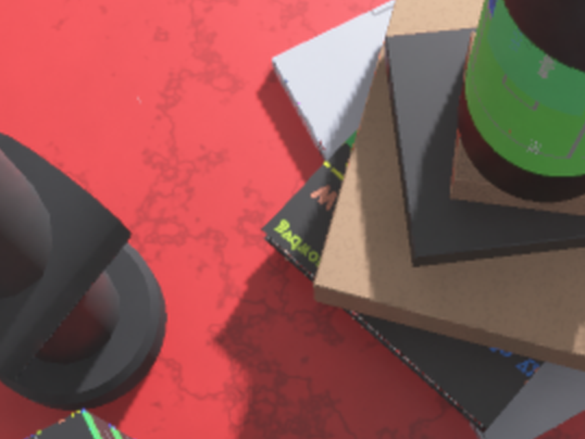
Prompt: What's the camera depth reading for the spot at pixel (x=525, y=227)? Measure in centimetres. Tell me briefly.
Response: Roughly 57.9 cm.

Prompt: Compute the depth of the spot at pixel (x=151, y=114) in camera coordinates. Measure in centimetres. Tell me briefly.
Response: The spot at pixel (x=151, y=114) sits about 69.9 cm away.

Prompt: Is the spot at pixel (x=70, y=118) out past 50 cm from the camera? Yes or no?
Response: yes

